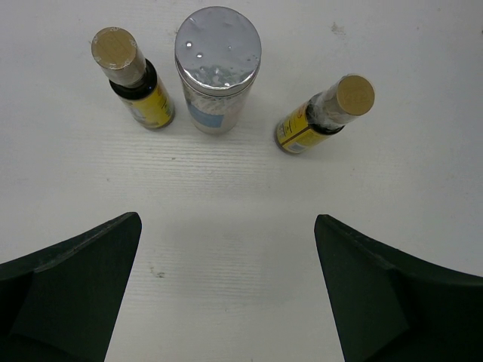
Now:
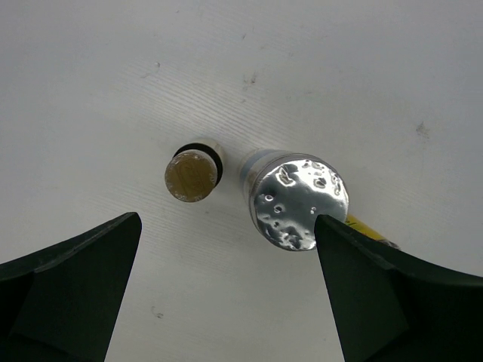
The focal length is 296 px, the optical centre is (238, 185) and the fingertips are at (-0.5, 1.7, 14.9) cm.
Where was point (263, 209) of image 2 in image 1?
[186, 58]
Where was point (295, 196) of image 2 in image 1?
[210, 39]
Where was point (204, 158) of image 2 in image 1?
[121, 28]
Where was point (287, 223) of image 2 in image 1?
[211, 64]
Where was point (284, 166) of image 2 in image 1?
[192, 17]
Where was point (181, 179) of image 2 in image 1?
[106, 50]
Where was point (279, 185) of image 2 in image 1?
[193, 34]
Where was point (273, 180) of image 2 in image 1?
[186, 30]
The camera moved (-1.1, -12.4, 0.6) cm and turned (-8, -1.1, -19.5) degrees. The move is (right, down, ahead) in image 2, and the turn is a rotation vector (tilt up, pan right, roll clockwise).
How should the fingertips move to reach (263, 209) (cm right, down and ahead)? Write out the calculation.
Same point in image 1: (186, 58)
Lens distortion: small
With the camera's turn undone = (186, 58) rotated by (8, 1.1, 19.5) degrees = (244, -4)
Shift in y = -4 - 209 = -213 px
Pixels from centre = -4 - 185 = -189 px
Depth = (focal length * move down - pixels from centre * move ahead) / shift = (296 * (-12.4) - (-189) * 0.6) / (-213) = (-3670.4 - (-113.4)) / (-213) = -3557 / (-213) = 16.7 cm
Right of the camera = (x - centre x) * depth / focal length = (263 - 238) * 16.7 / 296 = 1.4 cm
Down from the camera = (y - centre y) * depth / focal length = (209 - 185) * 16.7 / 296 = 1.4 cm
Offset = (right, down, depth) - fingertips = (1.4, 1.4, 16.7) - (-0.5, 1.7, 14.9) = (1.9, -0.3, 1.8) cm
Between the fingers? maybe
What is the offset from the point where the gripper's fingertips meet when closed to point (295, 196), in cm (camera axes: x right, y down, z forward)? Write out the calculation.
Same point in image 1: (210, 39)
Lens distortion: small
With the camera's turn undone = (210, 39) rotated by (8, 1.1, 19.5) degrees = (275, -16)
Shift in y = -16 - 196 = -212 px
Pixels from centre = -16 - 185 = -201 px
Depth = (focal length * move down - pixels from centre * move ahead) / shift = (296 * (-12.4) - (-201) * 0.6) / (-212) = (-3670.4 - (-120.6)) / (-212) = -3549.8 / (-212) = 16.7 cm
Right of the camera = (x - centre x) * depth / focal length = (295 - 238) * 16.7 / 296 = 3.2 cm
Down from the camera = (y - centre y) * depth / focal length = (196 - 185) * 16.7 / 296 = 0.6 cm
Offset = (right, down, depth) - fingertips = (3.2, 0.6, 16.7) - (-0.5, 1.7, 14.9) = (3.7, -1.1, 1.8) cm
Between the fingers? no
